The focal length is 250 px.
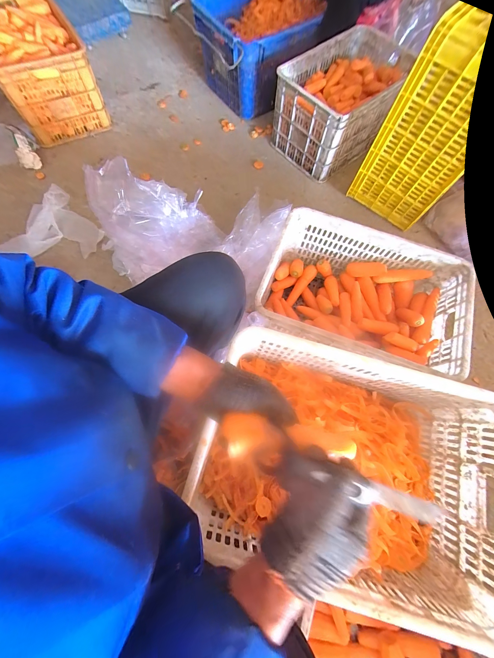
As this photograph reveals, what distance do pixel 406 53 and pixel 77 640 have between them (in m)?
1.843

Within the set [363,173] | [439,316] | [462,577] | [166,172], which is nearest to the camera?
[462,577]

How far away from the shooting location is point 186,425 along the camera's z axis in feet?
2.277

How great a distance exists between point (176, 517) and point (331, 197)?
1.223 m

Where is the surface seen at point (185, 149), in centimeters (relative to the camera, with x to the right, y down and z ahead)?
(-28.4, -82.4, 112.7)

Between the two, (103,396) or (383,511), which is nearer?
(103,396)

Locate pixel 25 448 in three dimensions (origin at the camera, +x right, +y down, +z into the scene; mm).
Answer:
(-141, 76, 157)

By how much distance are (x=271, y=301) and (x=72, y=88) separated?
3.910ft

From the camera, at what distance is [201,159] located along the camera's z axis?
112.2cm

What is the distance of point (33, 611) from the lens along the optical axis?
0.141 m

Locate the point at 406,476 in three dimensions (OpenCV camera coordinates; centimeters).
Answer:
(41.1, 37.9, 63.2)

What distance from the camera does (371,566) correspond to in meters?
0.463

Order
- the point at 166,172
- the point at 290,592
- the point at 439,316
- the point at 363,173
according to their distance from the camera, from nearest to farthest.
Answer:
the point at 290,592, the point at 439,316, the point at 363,173, the point at 166,172

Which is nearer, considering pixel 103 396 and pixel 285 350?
pixel 103 396

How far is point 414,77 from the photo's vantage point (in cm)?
66.0

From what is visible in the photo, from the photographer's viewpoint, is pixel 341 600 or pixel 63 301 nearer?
pixel 63 301

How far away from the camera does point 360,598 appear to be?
0.404 meters

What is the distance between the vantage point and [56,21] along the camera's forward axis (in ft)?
3.553

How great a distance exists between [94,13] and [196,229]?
1.458 m

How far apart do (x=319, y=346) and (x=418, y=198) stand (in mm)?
805

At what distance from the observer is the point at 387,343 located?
0.699 meters

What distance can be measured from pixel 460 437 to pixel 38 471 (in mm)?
814

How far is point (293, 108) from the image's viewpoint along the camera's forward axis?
36.77 inches
